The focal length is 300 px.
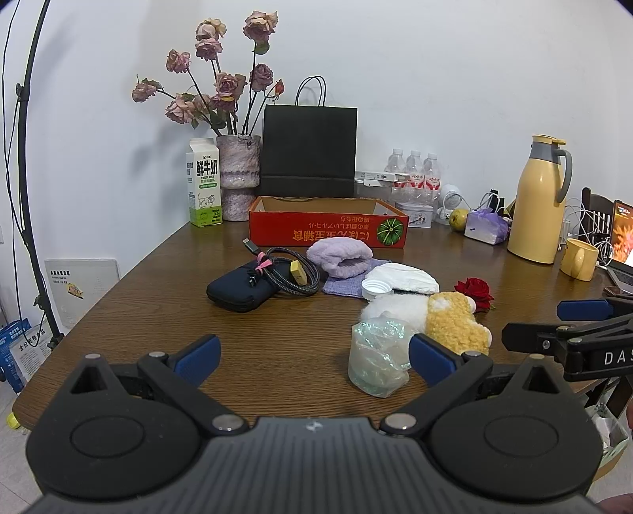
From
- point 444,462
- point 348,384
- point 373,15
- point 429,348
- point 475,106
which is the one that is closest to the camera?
point 444,462

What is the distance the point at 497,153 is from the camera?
0.884 m

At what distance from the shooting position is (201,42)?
0.491m

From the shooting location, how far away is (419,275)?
0.436m

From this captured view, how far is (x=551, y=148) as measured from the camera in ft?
1.623

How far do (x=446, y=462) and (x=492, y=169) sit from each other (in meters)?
1.132

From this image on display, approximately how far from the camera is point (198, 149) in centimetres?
67.1

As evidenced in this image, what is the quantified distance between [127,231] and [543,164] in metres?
1.255

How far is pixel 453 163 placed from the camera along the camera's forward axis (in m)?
0.893

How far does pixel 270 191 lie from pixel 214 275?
39.4 cm

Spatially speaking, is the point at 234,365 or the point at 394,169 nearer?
the point at 234,365

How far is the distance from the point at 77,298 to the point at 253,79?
107.5 cm

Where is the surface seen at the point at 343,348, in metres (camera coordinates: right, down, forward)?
(0.028, 0.086, 0.290)

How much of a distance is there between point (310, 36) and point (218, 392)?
0.953m

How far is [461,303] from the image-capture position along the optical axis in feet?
0.863

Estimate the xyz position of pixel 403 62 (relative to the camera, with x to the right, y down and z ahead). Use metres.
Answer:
(0.285, -0.649, 0.761)

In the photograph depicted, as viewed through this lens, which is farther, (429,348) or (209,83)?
(209,83)

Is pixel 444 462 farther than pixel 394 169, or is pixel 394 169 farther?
pixel 394 169

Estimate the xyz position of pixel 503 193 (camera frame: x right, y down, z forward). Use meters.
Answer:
(0.722, -0.267, 0.941)

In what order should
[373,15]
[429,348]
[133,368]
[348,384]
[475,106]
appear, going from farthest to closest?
[475,106], [373,15], [348,384], [429,348], [133,368]

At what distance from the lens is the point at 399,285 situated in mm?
406

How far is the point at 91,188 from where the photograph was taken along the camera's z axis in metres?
0.805

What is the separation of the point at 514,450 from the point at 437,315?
9.01 inches
